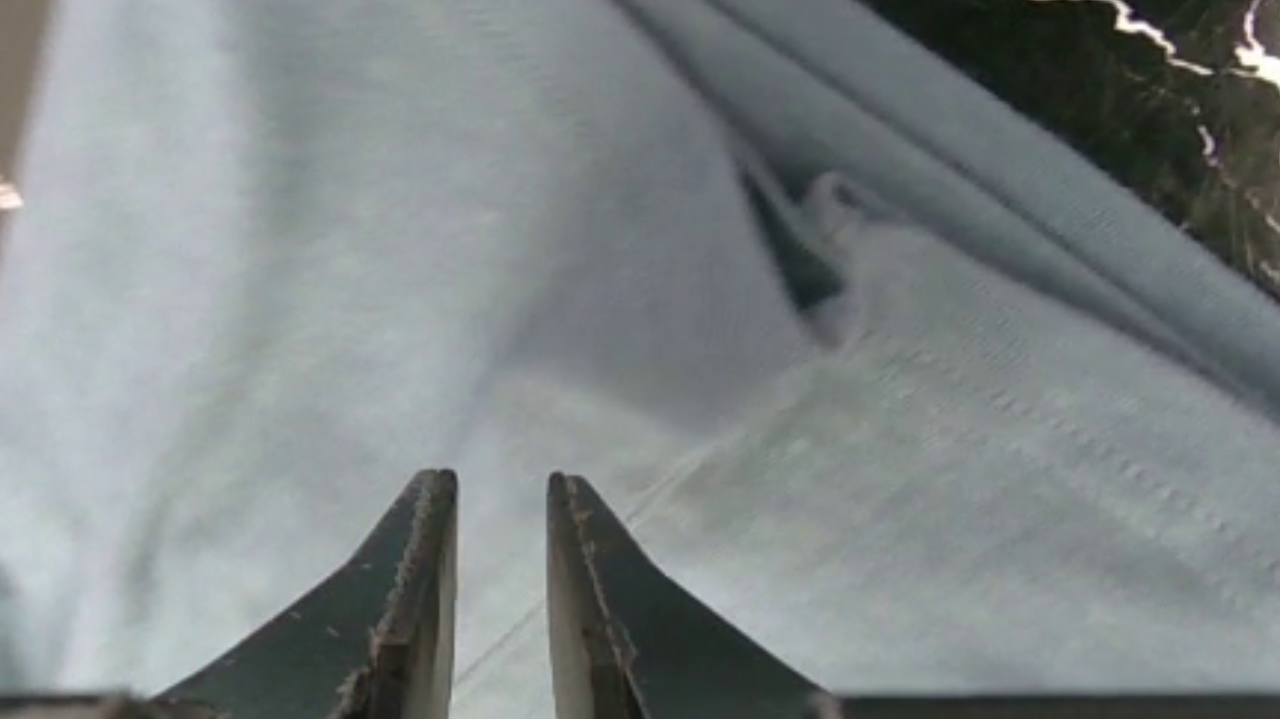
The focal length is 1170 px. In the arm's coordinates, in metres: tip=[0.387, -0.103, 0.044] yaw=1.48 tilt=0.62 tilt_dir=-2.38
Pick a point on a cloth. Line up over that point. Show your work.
Cloth: at (449, 153)
Spot straight below the gripper: (605, 387)
Offset right in the picture ≈ -0.026 m
Offset up in the picture ≈ 0.032 m
Picture right, in the arm's axes = (cos(yaw), sin(yaw)) = (cos(1.48), sin(1.48)) = (0.091, 0.996)
Picture up, in the arm's axes = (-sin(yaw), cos(yaw)) = (-0.996, 0.091)
Move = offset right × picture right + offset up × picture up = -0.026 × (0.091, 0.996) + 0.032 × (-0.996, 0.091) = (-0.034, -0.023) m
Target = tip + move = (0.387, -0.103) + (-0.034, -0.023) = (0.353, -0.126) m
Distance to move = √((-0.034)² + (-0.023)²) = 0.041 m
Lined up before moving (within 0.02 m)? 0.041 ≥ 0.02, so no
